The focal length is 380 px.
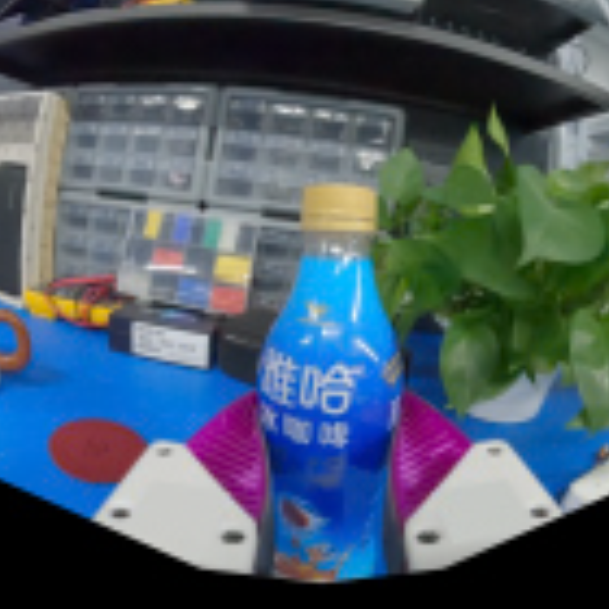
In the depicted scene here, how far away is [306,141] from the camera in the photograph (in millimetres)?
519

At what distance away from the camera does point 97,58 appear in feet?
1.708

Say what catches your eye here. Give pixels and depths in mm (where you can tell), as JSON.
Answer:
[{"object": "small red disc", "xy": [102, 445], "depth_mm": 271}, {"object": "blue water bottle", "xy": [328, 398]}, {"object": "green potted plant", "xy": [545, 276]}, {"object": "blue table", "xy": [76, 384], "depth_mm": 354}]

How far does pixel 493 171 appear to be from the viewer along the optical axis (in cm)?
69.6

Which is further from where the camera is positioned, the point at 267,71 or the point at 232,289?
the point at 267,71

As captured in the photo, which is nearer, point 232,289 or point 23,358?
point 23,358

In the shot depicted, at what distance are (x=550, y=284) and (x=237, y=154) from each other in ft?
1.483

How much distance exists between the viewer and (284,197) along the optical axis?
0.542 meters

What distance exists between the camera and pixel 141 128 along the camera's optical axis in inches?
20.39

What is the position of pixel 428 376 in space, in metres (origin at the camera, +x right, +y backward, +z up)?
(0.174, -0.519, -0.107)

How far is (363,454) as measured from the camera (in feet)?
0.383

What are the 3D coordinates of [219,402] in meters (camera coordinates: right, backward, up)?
(-0.091, -0.396, -0.108)

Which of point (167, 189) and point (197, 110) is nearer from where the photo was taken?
point (197, 110)

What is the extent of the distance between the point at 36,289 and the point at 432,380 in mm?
623

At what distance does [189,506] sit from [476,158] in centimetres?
42.3

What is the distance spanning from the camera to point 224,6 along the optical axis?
0.351 m

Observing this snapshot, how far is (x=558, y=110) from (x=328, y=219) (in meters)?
0.612

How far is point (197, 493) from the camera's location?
0.082m
